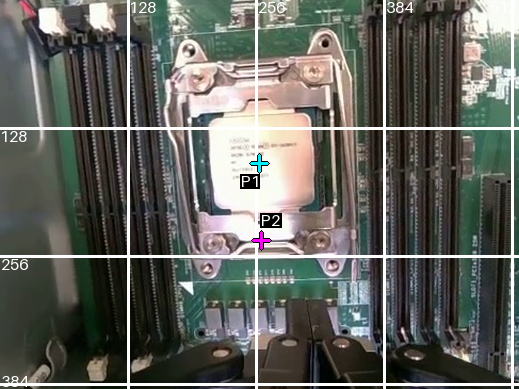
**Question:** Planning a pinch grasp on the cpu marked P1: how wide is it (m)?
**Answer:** 0.043

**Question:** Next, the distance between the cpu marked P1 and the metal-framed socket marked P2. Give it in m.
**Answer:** 0.033

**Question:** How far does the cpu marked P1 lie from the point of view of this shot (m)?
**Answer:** 0.172

